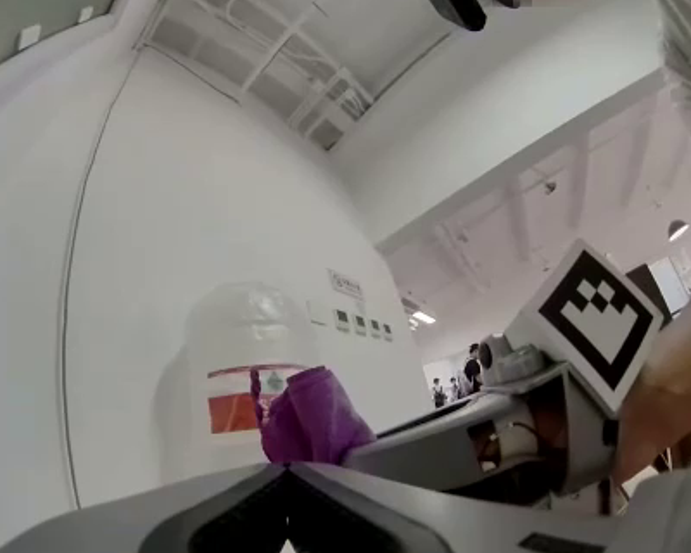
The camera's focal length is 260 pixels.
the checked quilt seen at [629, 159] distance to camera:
Not in the image.
